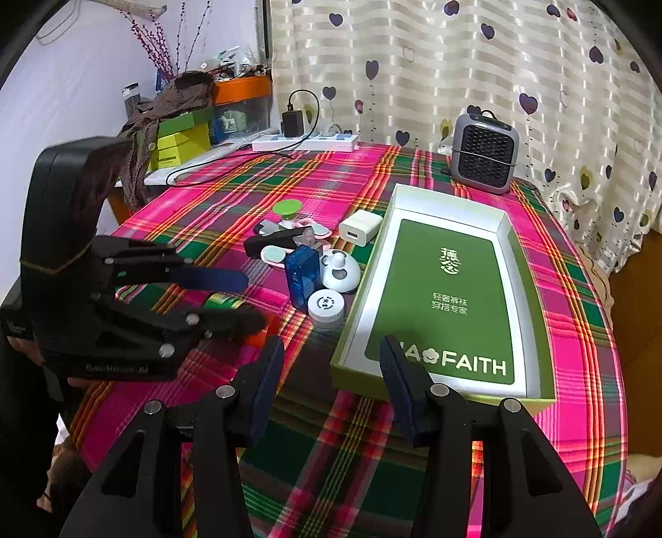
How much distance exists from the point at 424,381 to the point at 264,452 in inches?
4.24

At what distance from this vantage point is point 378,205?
32.4 centimetres

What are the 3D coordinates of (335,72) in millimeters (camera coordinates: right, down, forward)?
(19, -623, 585)

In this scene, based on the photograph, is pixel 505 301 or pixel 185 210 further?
pixel 185 210

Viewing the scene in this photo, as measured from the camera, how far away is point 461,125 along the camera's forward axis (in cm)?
32.5

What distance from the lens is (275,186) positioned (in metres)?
0.379

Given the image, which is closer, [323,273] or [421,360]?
[421,360]

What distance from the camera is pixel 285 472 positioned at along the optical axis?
0.376 ft

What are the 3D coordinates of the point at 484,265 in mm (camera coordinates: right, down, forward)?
(162, -13, 230)

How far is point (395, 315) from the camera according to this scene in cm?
19.4

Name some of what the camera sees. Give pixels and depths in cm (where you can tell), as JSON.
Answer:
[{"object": "white power strip", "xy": [306, 143], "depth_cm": 52.0}, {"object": "grey mini heater", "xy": [484, 155], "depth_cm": 33.2}, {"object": "empty green box", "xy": [534, 298], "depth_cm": 15.8}, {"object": "bottle", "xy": [224, 304]}]

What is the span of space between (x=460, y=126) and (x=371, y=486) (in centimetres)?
47.4

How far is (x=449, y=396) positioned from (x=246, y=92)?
2.887 feet

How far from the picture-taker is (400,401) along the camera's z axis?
81mm

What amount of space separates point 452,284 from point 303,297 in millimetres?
134

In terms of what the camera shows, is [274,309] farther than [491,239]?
No

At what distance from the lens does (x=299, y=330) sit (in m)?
0.191

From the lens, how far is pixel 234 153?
57.0cm
